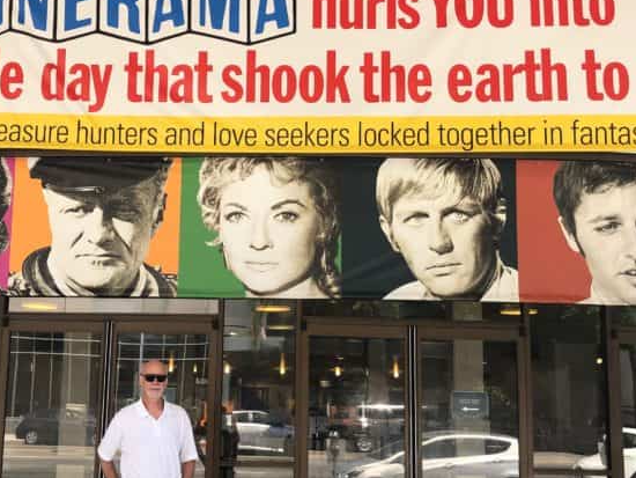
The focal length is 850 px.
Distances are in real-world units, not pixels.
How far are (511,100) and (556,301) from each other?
1.58m

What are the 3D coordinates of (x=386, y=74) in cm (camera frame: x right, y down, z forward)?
(52, -127, 668)

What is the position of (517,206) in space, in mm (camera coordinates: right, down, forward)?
(1561, -252, 6857)

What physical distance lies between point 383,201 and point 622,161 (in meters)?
1.91

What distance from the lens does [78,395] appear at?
7255 mm

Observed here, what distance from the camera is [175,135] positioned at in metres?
6.57

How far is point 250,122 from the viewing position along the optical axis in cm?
658

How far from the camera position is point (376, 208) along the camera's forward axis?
6.79 meters

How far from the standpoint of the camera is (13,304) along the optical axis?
734cm

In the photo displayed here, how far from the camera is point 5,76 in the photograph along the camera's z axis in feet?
21.5

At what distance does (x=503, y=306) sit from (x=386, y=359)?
1.09 metres

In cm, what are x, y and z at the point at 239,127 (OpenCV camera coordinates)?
(-61, -86, 658)

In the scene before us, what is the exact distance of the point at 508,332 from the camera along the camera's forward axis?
738 centimetres

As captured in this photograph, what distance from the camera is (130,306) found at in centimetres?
728

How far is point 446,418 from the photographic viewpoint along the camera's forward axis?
733cm

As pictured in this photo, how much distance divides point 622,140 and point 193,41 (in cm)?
336

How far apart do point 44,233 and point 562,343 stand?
4.47 meters

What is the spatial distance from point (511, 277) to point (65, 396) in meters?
3.88
